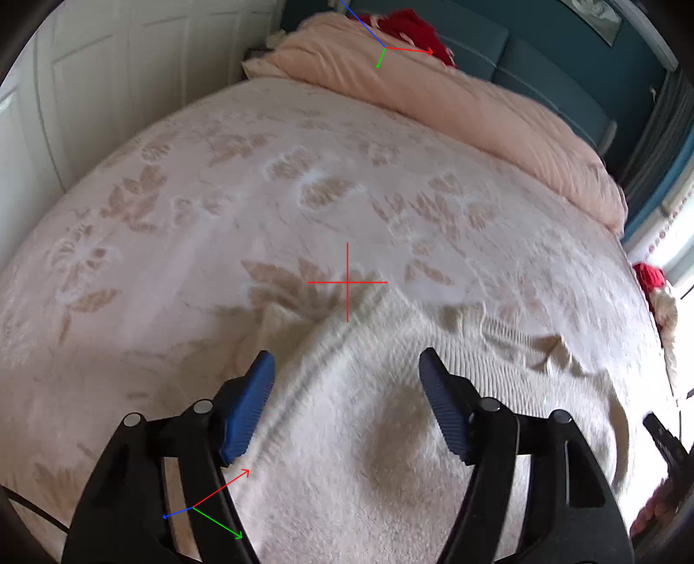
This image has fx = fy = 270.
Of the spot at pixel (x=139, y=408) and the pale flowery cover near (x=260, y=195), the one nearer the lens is the spot at pixel (x=139, y=408).
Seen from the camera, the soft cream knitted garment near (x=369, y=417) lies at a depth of 16.1 cm.
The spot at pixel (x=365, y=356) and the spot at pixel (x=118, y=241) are 26.0 cm apart.
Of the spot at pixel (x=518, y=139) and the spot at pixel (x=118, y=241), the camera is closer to the spot at pixel (x=118, y=241).
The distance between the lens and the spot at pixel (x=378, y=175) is 36.9 cm.
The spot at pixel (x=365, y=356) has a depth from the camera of 17.8 cm.
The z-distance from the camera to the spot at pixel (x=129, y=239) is 20.0 cm.
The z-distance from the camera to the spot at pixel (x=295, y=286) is 22.8 cm.
